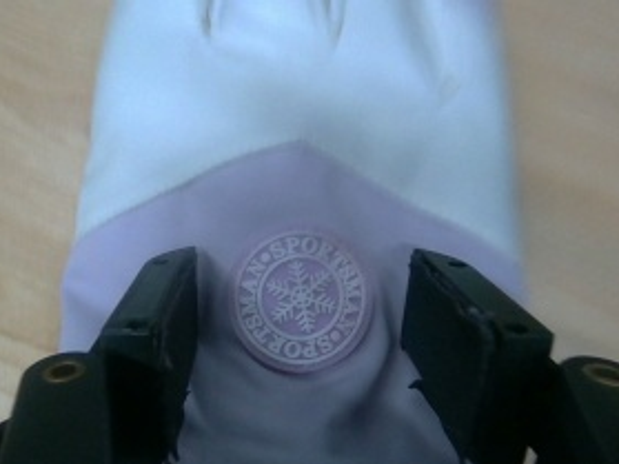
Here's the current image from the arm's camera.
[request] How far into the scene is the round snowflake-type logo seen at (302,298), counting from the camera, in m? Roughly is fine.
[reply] I'd estimate 0.11 m.
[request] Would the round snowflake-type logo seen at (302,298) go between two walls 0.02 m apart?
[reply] No
